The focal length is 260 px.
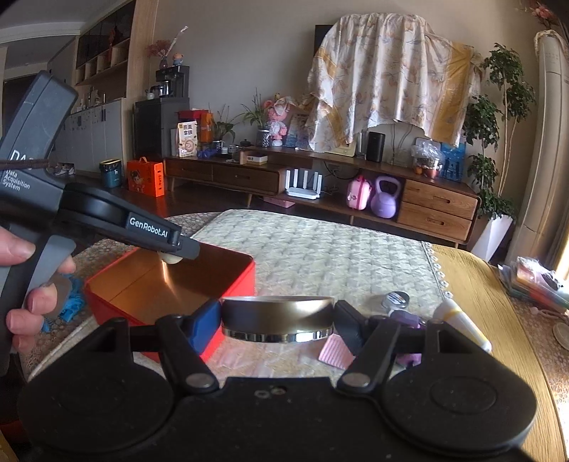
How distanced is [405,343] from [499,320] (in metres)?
0.453

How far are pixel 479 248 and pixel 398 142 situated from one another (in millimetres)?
942

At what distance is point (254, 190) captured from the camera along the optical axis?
1941 mm

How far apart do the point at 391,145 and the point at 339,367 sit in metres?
1.828

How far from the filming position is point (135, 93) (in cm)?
224.2

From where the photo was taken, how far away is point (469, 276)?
47.1 centimetres

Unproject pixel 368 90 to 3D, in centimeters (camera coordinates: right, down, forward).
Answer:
(60.3, -102.6, 149.9)

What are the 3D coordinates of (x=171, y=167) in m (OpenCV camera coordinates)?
(-0.972, -0.675, 2.194)

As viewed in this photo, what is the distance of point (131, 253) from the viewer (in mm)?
363

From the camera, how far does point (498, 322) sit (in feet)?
1.105

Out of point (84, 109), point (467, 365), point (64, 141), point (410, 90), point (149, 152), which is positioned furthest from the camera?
point (64, 141)

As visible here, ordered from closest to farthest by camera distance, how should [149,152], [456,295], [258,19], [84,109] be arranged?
[456,295], [258,19], [149,152], [84,109]

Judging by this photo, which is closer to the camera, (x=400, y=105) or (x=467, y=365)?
(x=467, y=365)

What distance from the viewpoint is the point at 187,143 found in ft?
7.053

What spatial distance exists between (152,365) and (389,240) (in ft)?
1.808

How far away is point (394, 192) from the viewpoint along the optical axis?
62.04 inches

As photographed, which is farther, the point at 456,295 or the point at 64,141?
the point at 64,141

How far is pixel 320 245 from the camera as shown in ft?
1.821

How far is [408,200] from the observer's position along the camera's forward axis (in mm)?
1495

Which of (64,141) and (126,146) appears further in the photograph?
(64,141)

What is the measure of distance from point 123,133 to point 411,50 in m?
2.786

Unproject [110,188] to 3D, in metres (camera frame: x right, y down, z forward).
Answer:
(-1.839, -0.585, 2.428)

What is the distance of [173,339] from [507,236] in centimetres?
208.9
